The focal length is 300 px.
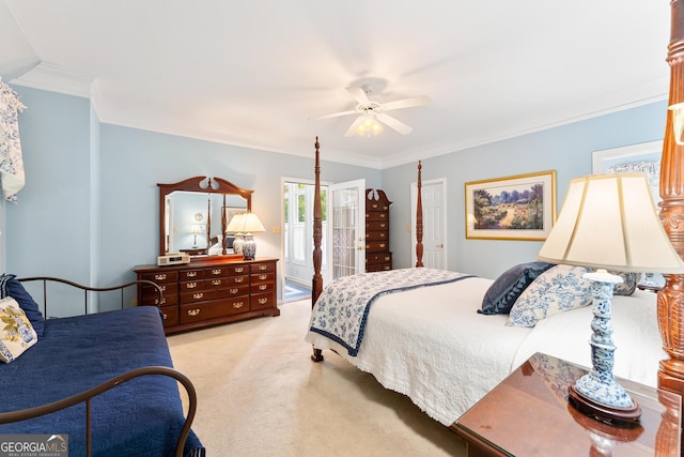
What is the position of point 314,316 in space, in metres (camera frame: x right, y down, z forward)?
(-0.24, 0.77, 2.60)

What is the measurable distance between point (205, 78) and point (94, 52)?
777mm

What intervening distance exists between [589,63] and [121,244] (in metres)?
4.94

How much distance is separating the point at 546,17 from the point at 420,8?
2.72 feet

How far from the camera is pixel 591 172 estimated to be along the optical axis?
3242 mm

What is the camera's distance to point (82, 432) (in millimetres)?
920

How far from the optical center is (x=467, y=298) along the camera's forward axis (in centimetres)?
219

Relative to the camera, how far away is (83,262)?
8.82ft

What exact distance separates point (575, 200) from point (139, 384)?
1.69 meters

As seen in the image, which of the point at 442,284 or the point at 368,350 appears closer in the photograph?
the point at 368,350

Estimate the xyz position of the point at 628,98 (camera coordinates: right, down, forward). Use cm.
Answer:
(282, -127, 291)

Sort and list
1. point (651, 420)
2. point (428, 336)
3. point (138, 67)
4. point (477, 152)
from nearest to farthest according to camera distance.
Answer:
point (651, 420) → point (428, 336) → point (138, 67) → point (477, 152)

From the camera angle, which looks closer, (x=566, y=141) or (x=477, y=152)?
(x=566, y=141)

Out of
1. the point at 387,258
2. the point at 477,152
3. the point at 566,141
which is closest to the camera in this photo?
the point at 566,141

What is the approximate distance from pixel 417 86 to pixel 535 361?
2443mm

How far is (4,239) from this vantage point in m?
2.36

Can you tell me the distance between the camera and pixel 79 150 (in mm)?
2670

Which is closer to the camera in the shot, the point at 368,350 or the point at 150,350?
the point at 150,350

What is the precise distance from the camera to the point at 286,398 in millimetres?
2145

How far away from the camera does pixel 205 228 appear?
405cm

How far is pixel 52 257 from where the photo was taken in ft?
8.39

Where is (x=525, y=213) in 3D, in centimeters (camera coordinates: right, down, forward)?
(232, -19, 374)

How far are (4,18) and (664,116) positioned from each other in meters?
5.21
